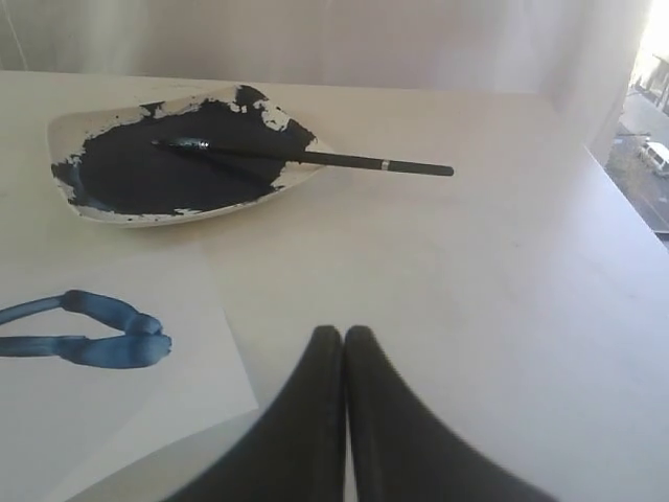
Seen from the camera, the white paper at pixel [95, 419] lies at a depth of 287 mm.
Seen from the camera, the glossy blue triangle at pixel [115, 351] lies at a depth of 326 mm.
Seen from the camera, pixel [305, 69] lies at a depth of 796 mm.
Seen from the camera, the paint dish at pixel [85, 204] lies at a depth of 441 mm.
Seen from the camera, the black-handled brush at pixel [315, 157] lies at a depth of 510 mm.
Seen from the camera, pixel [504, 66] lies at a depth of 773 mm.
